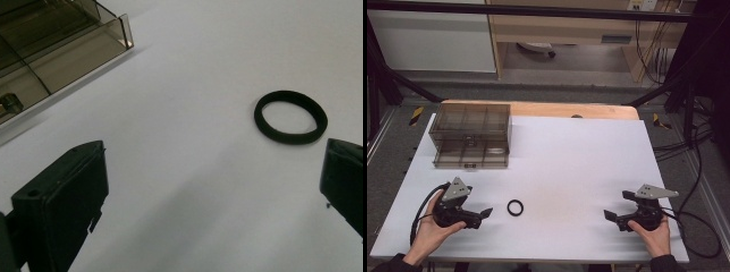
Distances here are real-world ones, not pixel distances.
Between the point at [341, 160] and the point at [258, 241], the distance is 7.7 cm.
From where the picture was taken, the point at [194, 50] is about 21.7 cm away.
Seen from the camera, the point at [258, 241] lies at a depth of 13.4 cm.
